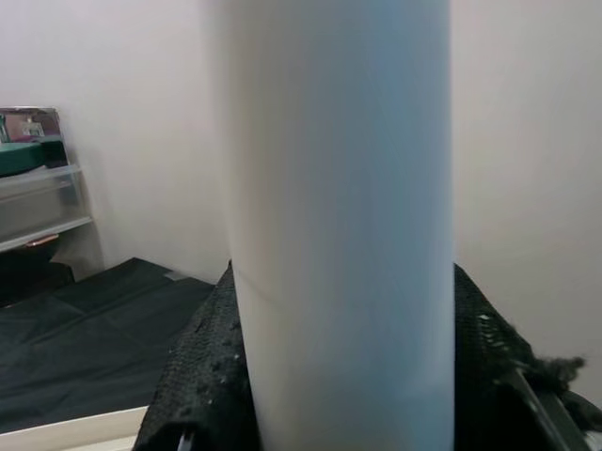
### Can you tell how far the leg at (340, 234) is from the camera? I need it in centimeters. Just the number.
6.0

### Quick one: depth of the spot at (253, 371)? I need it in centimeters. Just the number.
6.0

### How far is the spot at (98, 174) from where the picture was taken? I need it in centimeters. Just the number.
85.0

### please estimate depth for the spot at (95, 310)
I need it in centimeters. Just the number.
84.1

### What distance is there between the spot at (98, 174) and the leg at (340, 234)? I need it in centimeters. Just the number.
92.4

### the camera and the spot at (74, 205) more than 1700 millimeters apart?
Nope.

